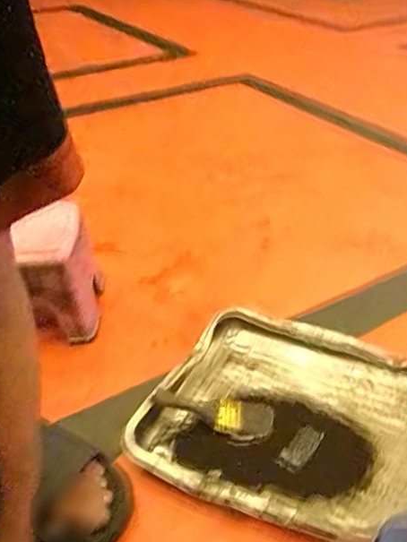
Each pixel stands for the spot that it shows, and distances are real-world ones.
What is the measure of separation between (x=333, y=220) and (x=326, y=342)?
458 millimetres

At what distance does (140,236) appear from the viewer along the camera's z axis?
111.9cm

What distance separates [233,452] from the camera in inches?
22.61

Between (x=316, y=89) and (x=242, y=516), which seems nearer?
(x=242, y=516)

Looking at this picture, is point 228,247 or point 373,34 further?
point 373,34

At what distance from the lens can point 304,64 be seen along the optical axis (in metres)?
2.427

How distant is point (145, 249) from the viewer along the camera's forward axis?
3.503ft

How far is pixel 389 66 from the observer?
2188mm

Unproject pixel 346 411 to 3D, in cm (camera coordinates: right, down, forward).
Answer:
(18.7, 18.3, 62.0)

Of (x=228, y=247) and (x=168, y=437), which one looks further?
(x=228, y=247)

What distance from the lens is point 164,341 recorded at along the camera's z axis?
78.1 cm

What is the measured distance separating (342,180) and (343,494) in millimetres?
863

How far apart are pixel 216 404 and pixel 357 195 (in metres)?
0.711

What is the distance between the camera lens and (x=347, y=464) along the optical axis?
0.556 m

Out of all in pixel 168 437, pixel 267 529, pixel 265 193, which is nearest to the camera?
pixel 267 529

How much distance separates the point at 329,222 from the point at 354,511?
689 mm

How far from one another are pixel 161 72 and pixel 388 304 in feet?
4.891

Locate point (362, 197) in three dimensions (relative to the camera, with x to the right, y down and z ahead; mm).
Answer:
(356, -157, 1148)

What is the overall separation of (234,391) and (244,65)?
7.034ft

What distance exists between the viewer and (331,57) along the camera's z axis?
2.361 meters

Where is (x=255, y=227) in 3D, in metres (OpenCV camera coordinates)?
(0.106, -0.081, 1.051)

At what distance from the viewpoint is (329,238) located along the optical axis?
40.85 inches

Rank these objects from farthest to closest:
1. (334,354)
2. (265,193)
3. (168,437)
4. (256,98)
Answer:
(256,98) → (265,193) → (334,354) → (168,437)
